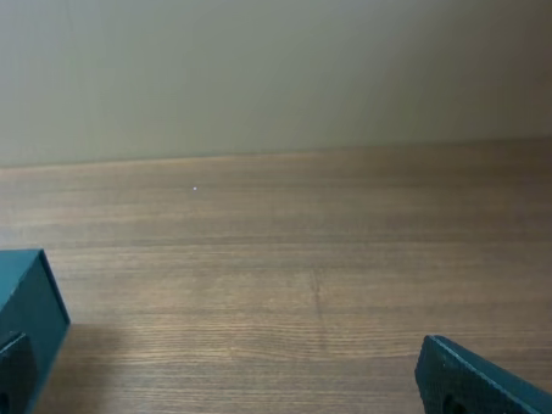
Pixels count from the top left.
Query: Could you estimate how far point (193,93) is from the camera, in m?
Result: 0.569 m.
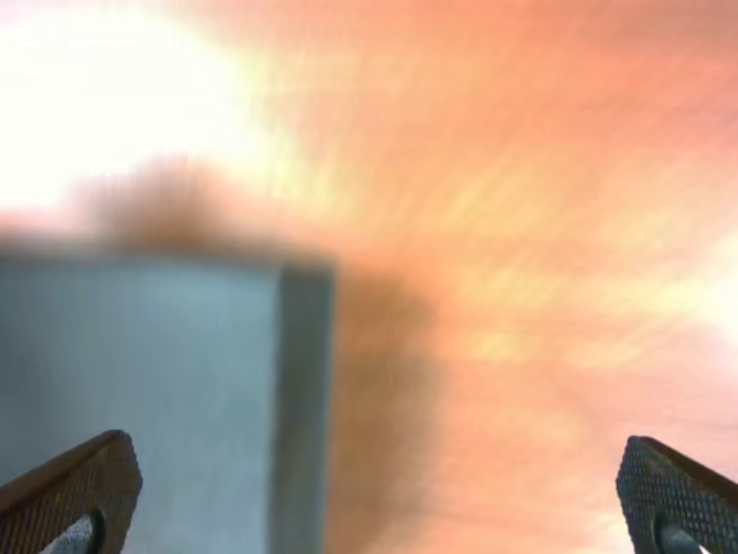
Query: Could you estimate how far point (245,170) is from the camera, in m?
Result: 0.259 m.
